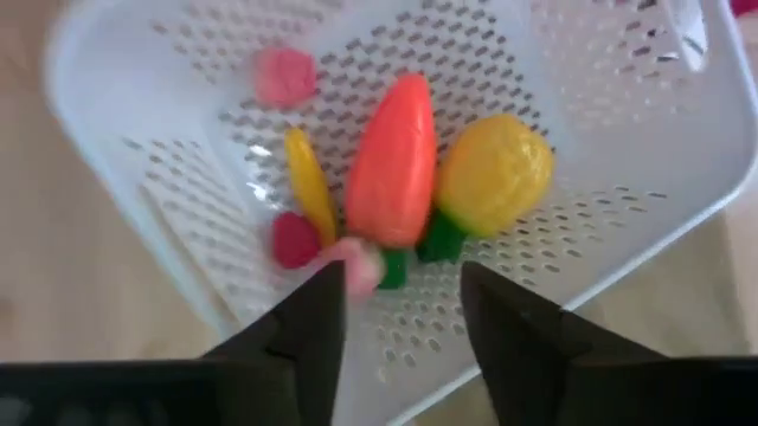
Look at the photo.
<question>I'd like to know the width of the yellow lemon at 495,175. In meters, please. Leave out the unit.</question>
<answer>0.046</answer>
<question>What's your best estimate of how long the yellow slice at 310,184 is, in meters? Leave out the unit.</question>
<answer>0.057</answer>
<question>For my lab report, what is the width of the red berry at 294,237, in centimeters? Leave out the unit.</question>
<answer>2.2</answer>
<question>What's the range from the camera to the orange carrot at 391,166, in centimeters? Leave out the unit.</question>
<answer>16.2</answer>
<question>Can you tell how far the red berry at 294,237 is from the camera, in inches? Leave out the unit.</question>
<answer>6.9</answer>
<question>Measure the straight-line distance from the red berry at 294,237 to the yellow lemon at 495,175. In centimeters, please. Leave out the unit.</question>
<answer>9.3</answer>
